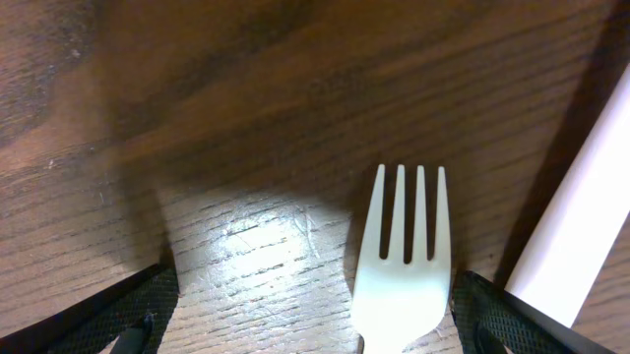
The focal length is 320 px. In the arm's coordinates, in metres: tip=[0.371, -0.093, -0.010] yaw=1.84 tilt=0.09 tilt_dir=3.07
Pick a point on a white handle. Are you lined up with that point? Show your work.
White handle: pixel (581, 216)
Spot straight below the gripper: (311, 286)
Gap right in the picture ~ 0.068 m
Gap up in the picture ~ 0.029 m
Picture right, in the arm's axes = (cos(yaw), sin(yaw)) = (cos(1.84), sin(1.84)) = (-0.266, 0.964)
Picture up, in the arm's axes = (-sin(yaw), cos(yaw)) = (-0.964, -0.266)
Move = gap right * picture right + gap up * picture up = 0.068 * (-0.266, 0.964) + 0.029 * (-0.964, -0.266) = (-0.046, 0.058) m
Target = tip + move = (0.371, -0.093) + (-0.046, 0.058) = (0.325, -0.035) m
Length of the move = sqrt((-0.046)**2 + 0.058**2) = 0.074 m
Lined up (within 0.02 m)? 0.074 >= 0.02, so no
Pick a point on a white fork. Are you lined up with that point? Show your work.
White fork: pixel (402, 293)
Spot straight below the gripper: (311, 286)
Gap right in the picture ~ 0.025 m
Gap up in the picture ~ 0.004 m
Picture right, in the arm's axes = (cos(yaw), sin(yaw)) = (cos(1.84), sin(1.84)) = (-0.266, 0.964)
Picture up, in the arm's axes = (-sin(yaw), cos(yaw)) = (-0.964, -0.266)
Move = gap right * picture right + gap up * picture up = 0.025 * (-0.266, 0.964) + 0.004 * (-0.964, -0.266) = (-0.011, 0.023) m
Target = tip + move = (0.371, -0.093) + (-0.011, 0.023) = (0.360, -0.070) m
Length of the move = sqrt((-0.011)**2 + 0.023**2) = 0.025 m
Lined up (within 0.02 m)? 0.025 >= 0.02, so no
